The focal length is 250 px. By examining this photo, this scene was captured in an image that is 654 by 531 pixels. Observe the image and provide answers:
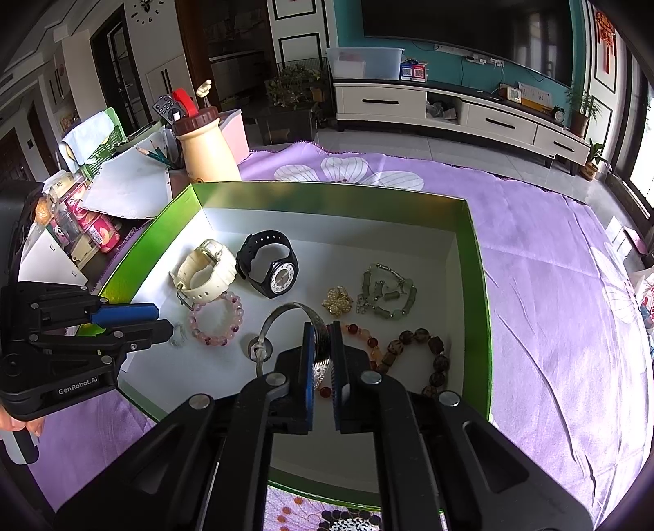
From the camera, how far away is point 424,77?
1212mm

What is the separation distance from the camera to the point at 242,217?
0.258m

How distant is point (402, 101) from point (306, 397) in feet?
5.650

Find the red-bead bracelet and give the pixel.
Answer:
(370,341)

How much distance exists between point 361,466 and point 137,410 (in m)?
0.192

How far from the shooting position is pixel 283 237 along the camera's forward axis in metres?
0.240

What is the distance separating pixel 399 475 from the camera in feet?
0.127

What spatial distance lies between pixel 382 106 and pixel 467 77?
75.7 centimetres

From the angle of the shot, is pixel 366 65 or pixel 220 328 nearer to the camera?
pixel 220 328

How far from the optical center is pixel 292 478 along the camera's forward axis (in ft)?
0.289

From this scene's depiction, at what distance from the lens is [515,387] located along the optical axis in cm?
13.8

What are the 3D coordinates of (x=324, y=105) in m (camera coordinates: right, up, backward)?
(0.005, 1.151, -1.548)

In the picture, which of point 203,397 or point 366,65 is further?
point 366,65

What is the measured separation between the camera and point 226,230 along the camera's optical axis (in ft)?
0.926

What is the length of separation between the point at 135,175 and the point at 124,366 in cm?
29.9

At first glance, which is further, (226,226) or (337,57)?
(337,57)

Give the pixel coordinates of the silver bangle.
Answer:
(282,315)

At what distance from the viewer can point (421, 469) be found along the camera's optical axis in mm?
39

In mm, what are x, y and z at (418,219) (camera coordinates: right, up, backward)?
(81, 39, -200)
